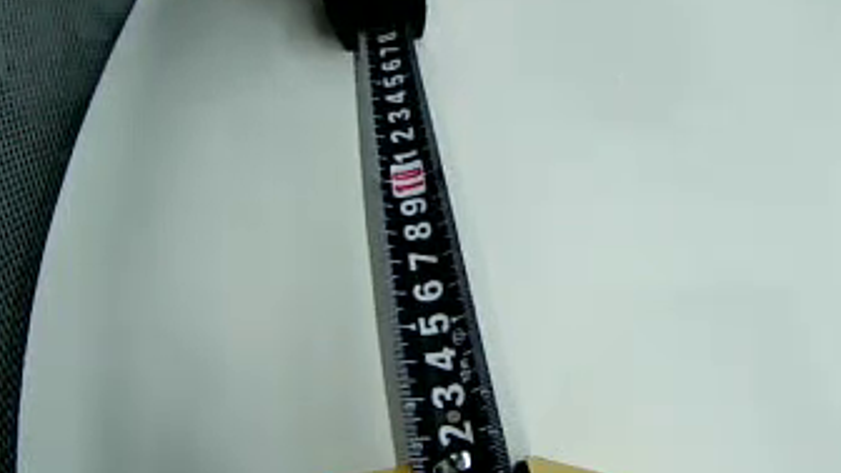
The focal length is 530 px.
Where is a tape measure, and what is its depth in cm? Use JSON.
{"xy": [441, 386], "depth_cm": 13.1}
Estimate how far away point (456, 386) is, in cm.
13.1
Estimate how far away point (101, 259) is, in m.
0.168
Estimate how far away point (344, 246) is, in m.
0.166
